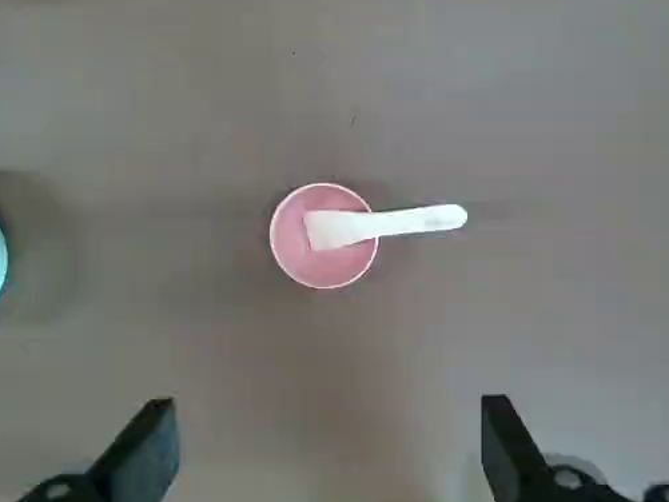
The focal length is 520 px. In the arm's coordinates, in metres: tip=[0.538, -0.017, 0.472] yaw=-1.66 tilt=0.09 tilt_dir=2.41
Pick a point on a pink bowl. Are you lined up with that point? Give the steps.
Pink bowl: pixel (317, 270)
Spot straight below the gripper: (376, 193)
Error right in the picture ≈ -0.068 m
Error up in the picture ≈ -0.084 m
Picture right, in the arm's axes = (cos(yaw), sin(yaw)) = (cos(-1.66), sin(-1.66)) = (-0.089, -0.996)
Picture up, in the arm's axes = (-sin(yaw), cos(yaw)) = (0.996, -0.089)
Move = error right × picture right + error up × picture up = -0.068 × (-0.089, -0.996) + (-0.084) × (0.996, -0.089) = (-0.078, 0.075) m
Goal = tip + move = (0.538, -0.017) + (-0.078, 0.075) = (0.460, 0.058) m
Distance to move = √((-0.078)² + 0.075²) = 0.108 m
Lined up (within 0.02 m)? 0.108 ≥ 0.02, so no
